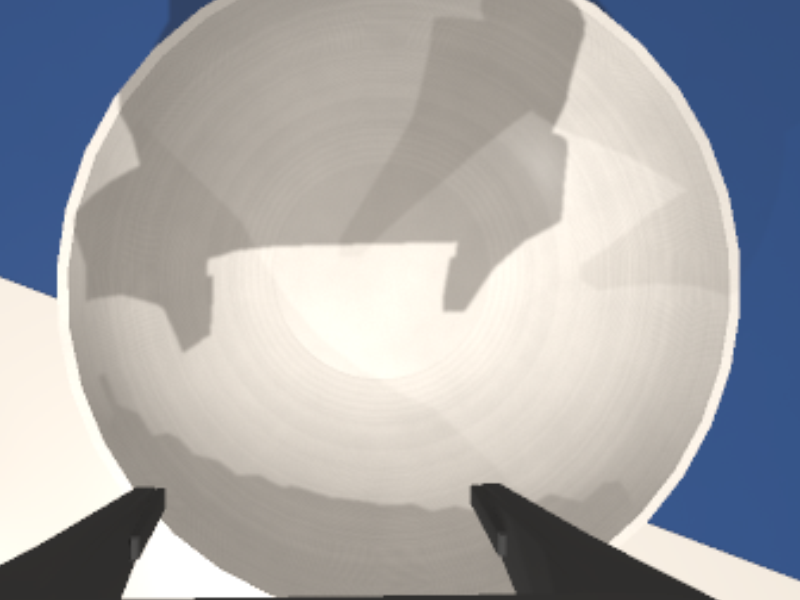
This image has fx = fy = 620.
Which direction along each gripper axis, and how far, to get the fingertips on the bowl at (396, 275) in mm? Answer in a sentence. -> Head 28 mm right, 49 mm up and 68 mm forward.
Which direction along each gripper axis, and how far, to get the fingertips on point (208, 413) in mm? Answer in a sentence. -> Head 36 mm left, 5 mm up and 49 mm forward.
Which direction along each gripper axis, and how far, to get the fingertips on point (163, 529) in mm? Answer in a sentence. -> Head 43 mm left, 16 mm down and 14 mm forward.
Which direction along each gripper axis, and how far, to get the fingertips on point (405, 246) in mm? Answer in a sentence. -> Head 32 mm right, 59 mm up and 68 mm forward.
